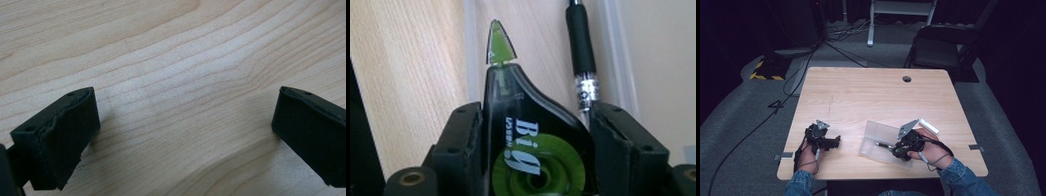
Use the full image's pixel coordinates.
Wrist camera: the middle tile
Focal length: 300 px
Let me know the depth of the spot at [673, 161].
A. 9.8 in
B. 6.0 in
B

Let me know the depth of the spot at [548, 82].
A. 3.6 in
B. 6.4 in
B

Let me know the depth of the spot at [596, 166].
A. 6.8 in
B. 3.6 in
B

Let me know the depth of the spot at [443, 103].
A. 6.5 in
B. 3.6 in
A

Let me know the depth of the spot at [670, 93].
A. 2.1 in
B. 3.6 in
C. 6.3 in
C

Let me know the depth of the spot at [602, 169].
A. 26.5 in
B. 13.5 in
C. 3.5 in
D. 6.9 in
C

